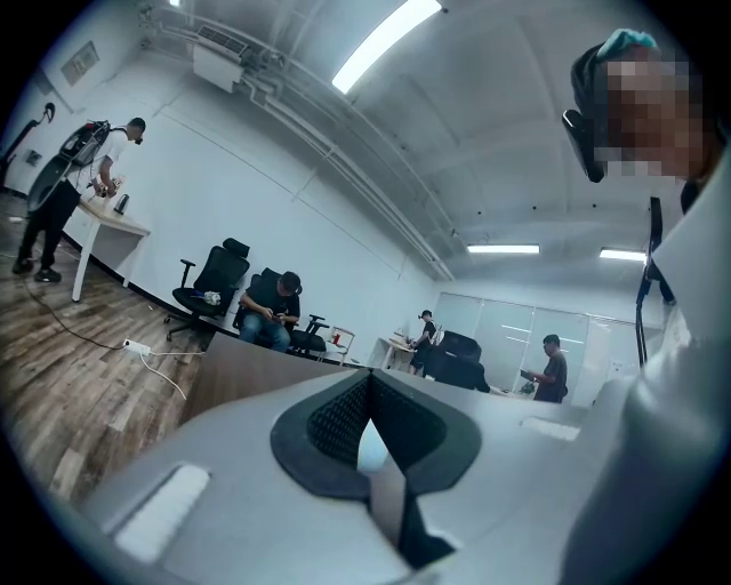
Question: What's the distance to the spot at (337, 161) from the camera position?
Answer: 206 cm

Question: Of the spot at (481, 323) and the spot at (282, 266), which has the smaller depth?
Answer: The spot at (282, 266)

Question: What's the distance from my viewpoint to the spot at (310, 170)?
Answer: 228 cm

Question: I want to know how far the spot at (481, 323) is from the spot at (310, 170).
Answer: 434 cm

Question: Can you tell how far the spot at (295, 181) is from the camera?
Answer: 218 cm

